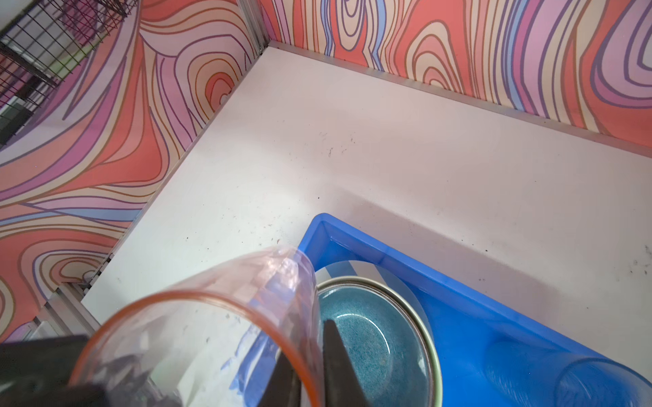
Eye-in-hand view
With the spot at pixel column 448, row 327 set to zero depth, the spot at pixel column 283, row 51 sits at 10.8 inches.
The z-distance from the camera to the spot at pixel column 507, row 204 is 15.0 inches.
Measured from the camera, the closer of the spot at pixel column 326, row 224 and the spot at pixel column 386, row 33 is the spot at pixel column 326, row 224.
Seen from the camera, the spot at pixel column 509, row 350 lies at a depth of 11.2 inches.
The segment joining the spot at pixel column 509, row 350 and the spot at pixel column 326, row 224 has a length of 10.7 inches.
The camera depth at the spot at pixel column 448, row 269 is 14.3 inches.
Between the spot at pixel column 283, row 51 and the spot at pixel column 448, row 269, the distance is 24.1 inches.
In the real scene, the spot at pixel column 507, row 204 and the spot at pixel column 448, row 327 are separated by 8.6 inches, point to point.
